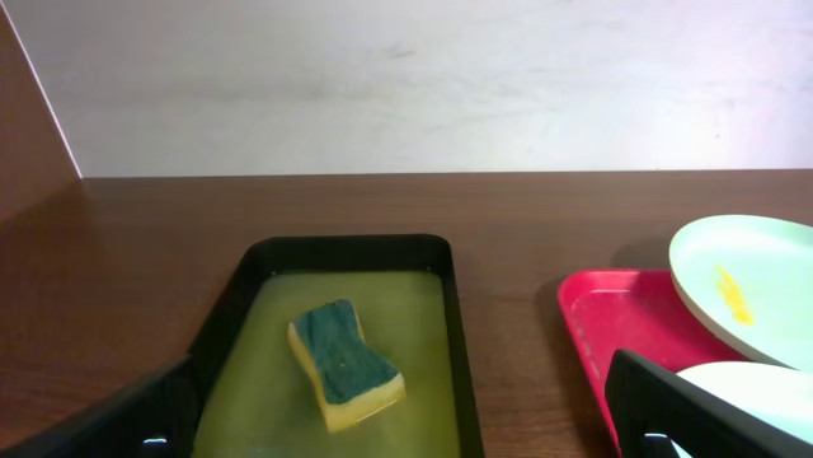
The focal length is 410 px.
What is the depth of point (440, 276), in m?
0.391
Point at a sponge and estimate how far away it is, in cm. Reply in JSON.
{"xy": [343, 363], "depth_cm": 27.6}
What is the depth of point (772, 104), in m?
0.556
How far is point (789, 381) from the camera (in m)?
0.267
